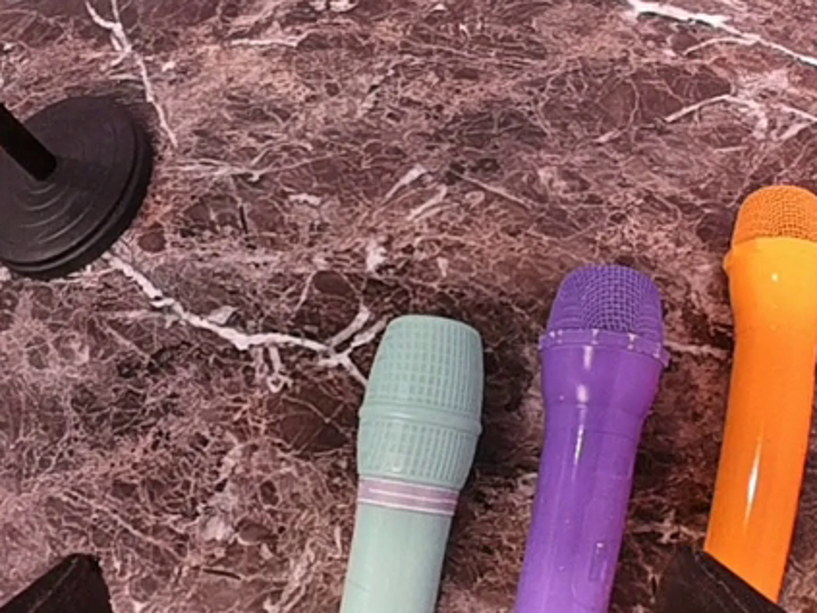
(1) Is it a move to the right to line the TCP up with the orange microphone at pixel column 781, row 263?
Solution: yes
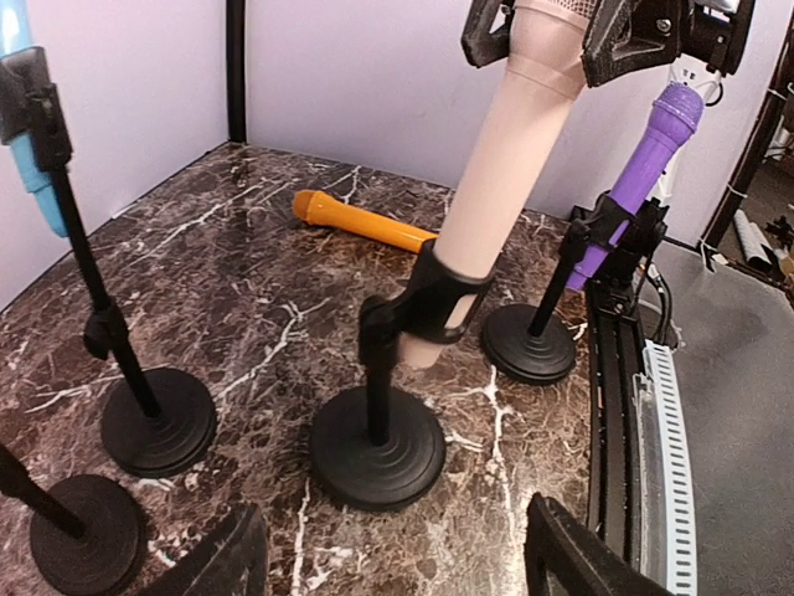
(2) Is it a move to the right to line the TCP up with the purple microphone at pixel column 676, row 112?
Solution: yes
